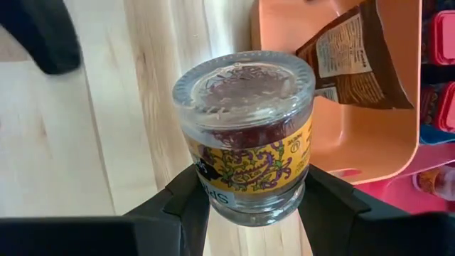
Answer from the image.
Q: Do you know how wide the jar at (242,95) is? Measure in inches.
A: 1.4
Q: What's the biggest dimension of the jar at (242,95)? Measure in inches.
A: 2.4
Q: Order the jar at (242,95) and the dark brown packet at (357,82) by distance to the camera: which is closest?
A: jar
